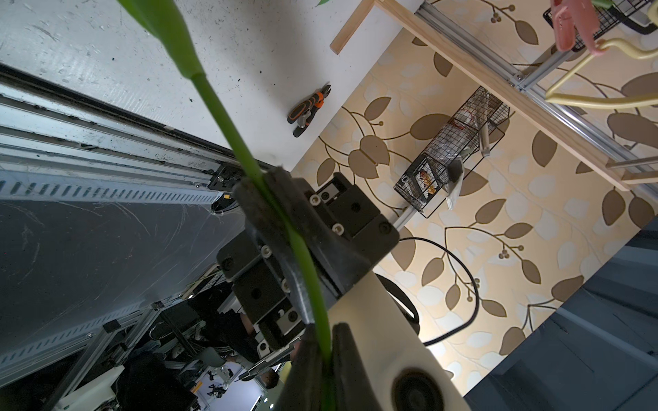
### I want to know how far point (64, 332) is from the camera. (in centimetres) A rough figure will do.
47

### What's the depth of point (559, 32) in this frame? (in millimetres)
214

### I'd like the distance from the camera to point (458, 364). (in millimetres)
771

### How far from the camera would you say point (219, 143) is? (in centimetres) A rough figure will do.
46

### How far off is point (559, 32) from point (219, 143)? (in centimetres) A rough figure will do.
50

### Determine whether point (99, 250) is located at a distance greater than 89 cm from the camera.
No

